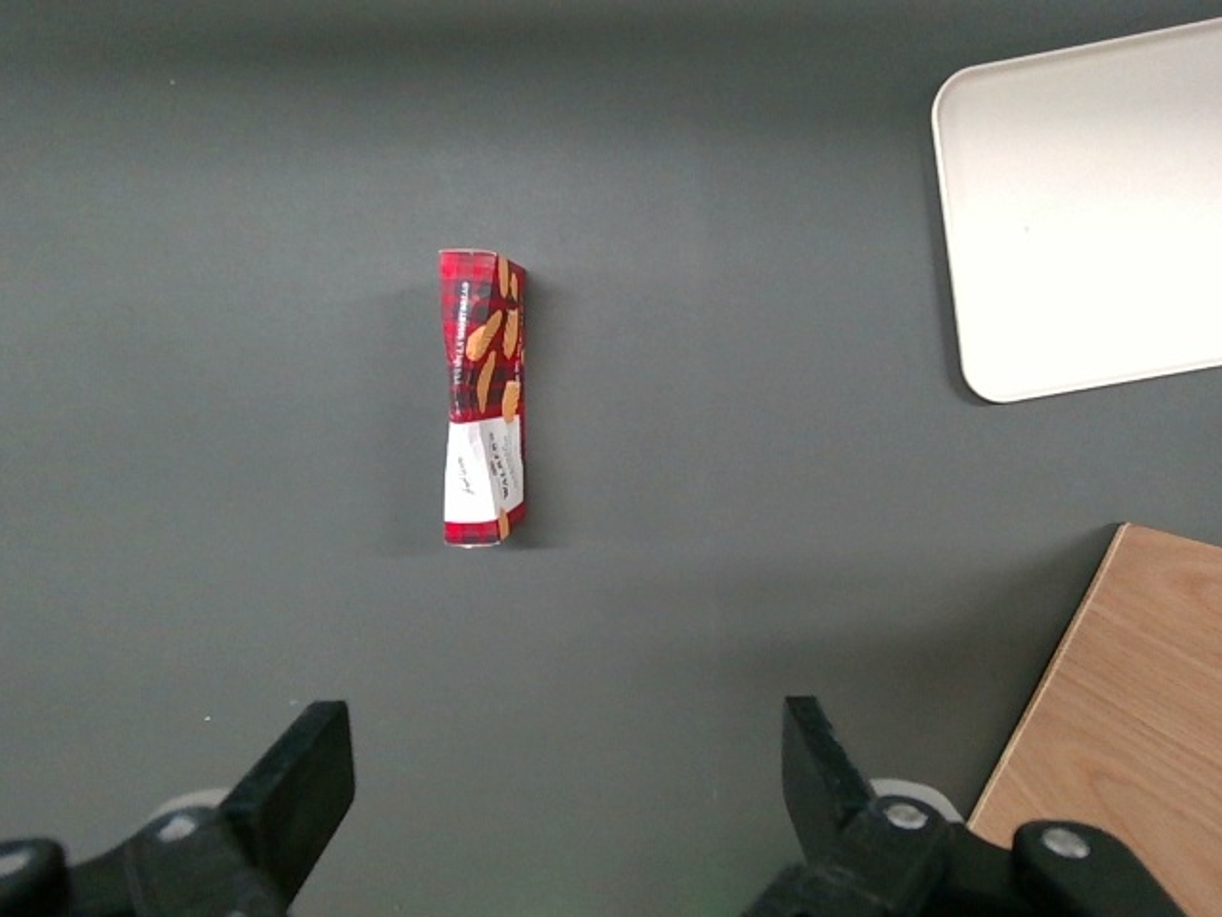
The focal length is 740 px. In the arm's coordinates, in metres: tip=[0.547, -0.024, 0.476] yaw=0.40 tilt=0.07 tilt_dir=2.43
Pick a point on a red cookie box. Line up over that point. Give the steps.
Red cookie box: pixel (482, 398)
Going straight down, the gripper lands at: (618, 474)
Offset right in the image ≈ -0.097 m
Offset up in the image ≈ 0.067 m
Image right, in the arm's axes = (cos(yaw), sin(yaw)) = (cos(0.40), sin(0.40)) = (0.921, 0.389)
Image up, in the arm's axes = (-sin(yaw), cos(yaw)) = (-0.389, 0.921)
Move = offset right × image right + offset up × image up = -0.097 × (0.921, 0.389) + 0.067 × (-0.389, 0.921) = (-0.115, 0.024) m
Goal = tip + move = (0.547, -0.024) + (-0.115, 0.024) = (0.432, 0.000) m
Distance to move = √((-0.115)² + 0.024²) = 0.117 m
Lined up to begin with (within 0.02 m)? 0.117 ≥ 0.02, so no
